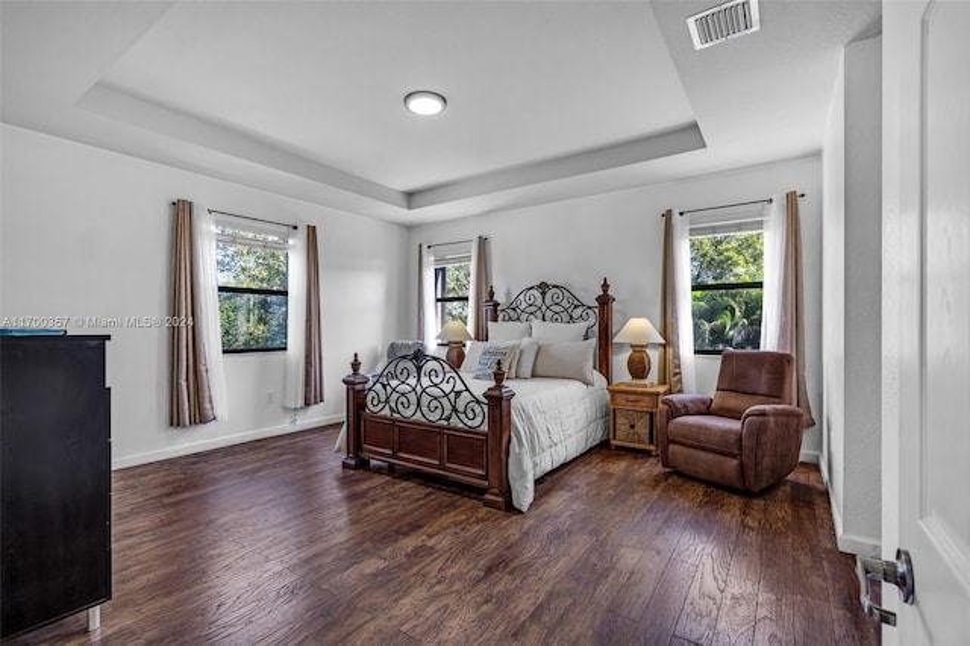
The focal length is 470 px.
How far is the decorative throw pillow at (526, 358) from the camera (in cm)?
437.1
